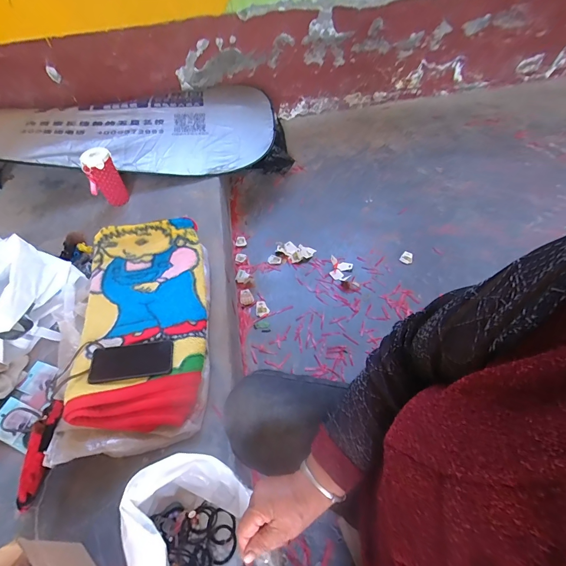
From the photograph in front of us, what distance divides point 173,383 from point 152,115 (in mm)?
1357

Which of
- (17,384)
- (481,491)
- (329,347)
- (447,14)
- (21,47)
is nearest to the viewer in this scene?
(481,491)

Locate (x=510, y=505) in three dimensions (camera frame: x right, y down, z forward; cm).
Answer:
(14.3, 14.0, 20.5)

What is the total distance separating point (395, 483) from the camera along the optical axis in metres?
0.293

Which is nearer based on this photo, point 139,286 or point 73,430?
point 73,430

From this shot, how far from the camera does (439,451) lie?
0.263 metres

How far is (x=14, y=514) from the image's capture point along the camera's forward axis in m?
0.610

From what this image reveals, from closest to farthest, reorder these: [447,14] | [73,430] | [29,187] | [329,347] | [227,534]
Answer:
[227,534]
[73,430]
[329,347]
[29,187]
[447,14]

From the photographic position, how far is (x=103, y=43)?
1.645 metres

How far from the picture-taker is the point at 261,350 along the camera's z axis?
3.291 feet

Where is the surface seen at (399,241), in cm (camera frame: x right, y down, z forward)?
(45.4, -16.3, 126.7)

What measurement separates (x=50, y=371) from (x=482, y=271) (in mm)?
1388

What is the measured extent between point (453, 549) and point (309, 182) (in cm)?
155.3

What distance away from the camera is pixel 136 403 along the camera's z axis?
65.4cm

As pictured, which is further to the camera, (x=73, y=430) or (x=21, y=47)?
(x=21, y=47)

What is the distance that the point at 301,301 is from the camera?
112.6cm

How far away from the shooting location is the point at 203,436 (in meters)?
0.678

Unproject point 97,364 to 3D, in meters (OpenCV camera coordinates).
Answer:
(-0.391, 0.172, 0.690)

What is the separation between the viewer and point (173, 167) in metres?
1.329

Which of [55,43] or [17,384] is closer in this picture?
[17,384]

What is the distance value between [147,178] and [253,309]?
71.5 cm

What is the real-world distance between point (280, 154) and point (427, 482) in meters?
1.595

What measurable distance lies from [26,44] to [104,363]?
179.0cm
